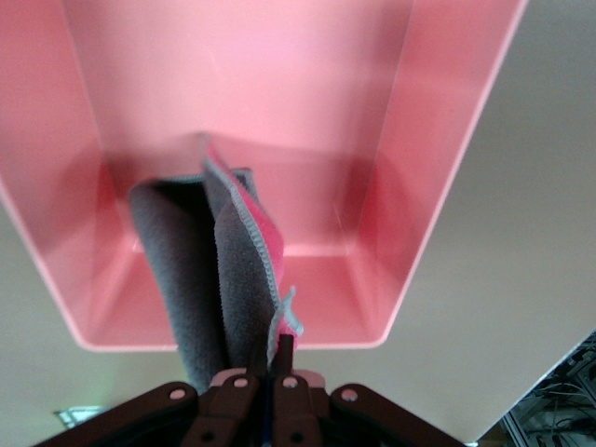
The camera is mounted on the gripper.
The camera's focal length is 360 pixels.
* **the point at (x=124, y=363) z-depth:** 47 centimeters.
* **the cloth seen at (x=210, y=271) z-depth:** 20 centimeters.
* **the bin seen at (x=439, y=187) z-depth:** 21 centimeters.
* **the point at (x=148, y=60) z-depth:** 24 centimeters.
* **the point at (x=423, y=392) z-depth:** 59 centimeters.
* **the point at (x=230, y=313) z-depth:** 17 centimeters.
